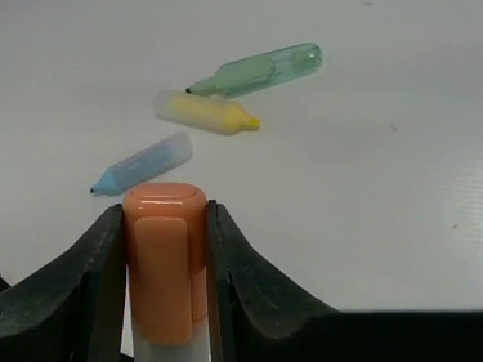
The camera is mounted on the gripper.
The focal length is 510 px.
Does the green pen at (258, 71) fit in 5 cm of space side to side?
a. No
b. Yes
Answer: b
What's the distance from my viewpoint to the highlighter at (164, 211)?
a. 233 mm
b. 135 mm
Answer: b
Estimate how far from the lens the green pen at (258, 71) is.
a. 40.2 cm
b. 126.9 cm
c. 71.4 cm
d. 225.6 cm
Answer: a
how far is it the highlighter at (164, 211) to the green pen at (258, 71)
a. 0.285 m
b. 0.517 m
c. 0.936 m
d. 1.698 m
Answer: a
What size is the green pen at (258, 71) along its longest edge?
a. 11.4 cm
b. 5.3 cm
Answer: a
